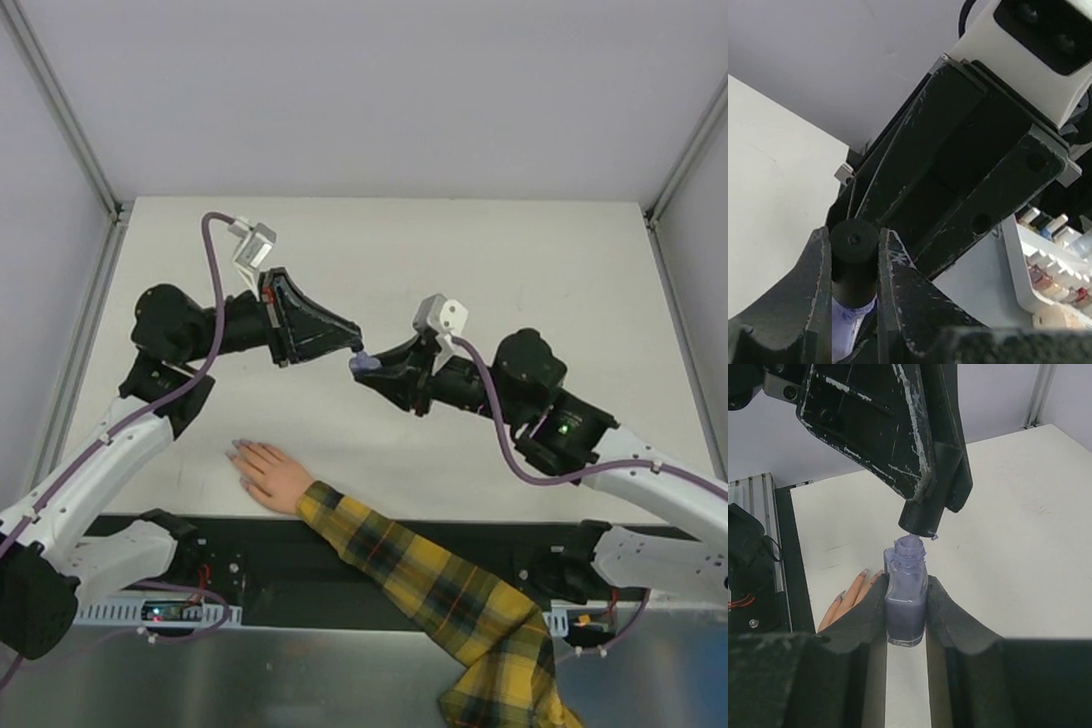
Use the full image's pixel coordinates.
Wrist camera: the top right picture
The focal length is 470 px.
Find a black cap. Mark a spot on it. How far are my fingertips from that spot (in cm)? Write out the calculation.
Where the fingertips would meet: at (857, 240), depth: about 14.9 cm
Black cap: at (853, 245), depth: about 13.2 cm
Forward = object depth - fingertip depth = 13.2 - 14.9 = -1.7 cm
Right of the fingertips: about -0.1 cm
Down from the fingertips: about -0.1 cm
Total distance = sqrt(forward^2 + right^2 + down^2) = sqrt((-1.7)^2 + (-0.1)^2 + (-0.1)^2) = 1.7 cm
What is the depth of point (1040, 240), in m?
0.90
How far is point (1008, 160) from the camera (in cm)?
19.0
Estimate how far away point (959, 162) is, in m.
0.21
